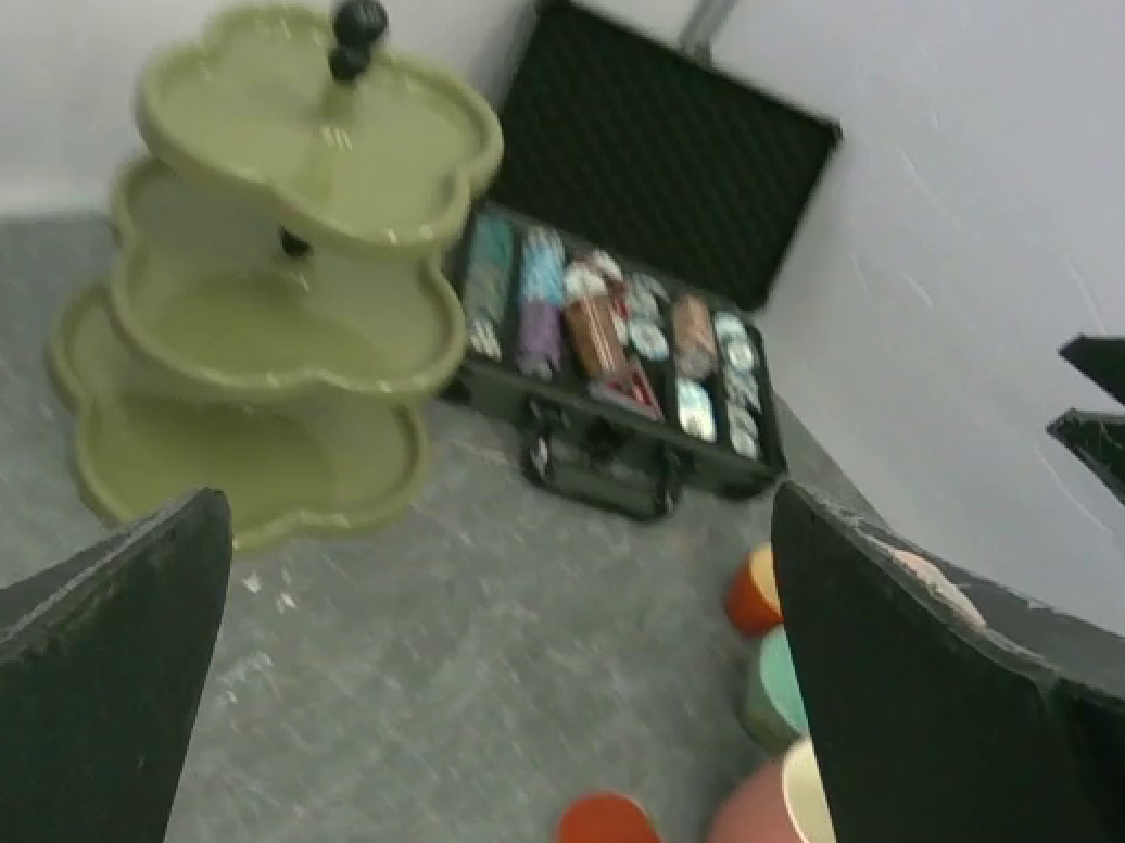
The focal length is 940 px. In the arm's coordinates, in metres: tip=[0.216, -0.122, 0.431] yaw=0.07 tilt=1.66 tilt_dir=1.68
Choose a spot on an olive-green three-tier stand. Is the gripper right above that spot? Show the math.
Olive-green three-tier stand: at (253, 355)
Going straight down, the gripper lands: below the picture
Error right in the picture ≈ -0.035 m
Error up in the picture ≈ 0.295 m
Picture right, in the arm's axes = (cos(yaw), sin(yaw)) = (cos(0.07), sin(0.07)) = (0.998, 0.070)
Picture up, in the arm's axes = (-sin(yaw), cos(yaw)) = (-0.070, 0.998)
Move = error right · picture right + error up · picture up = -0.035 · (0.998, 0.070) + 0.295 · (-0.070, 0.998) = (-0.056, 0.292) m
New position = tip + move = (0.216, -0.122) + (-0.056, 0.292) = (0.160, 0.170) m
Distance to move = √((-0.056)² + 0.292²) = 0.297 m
Lined up (within 0.02 m)? 0.297 ≥ 0.02, so no
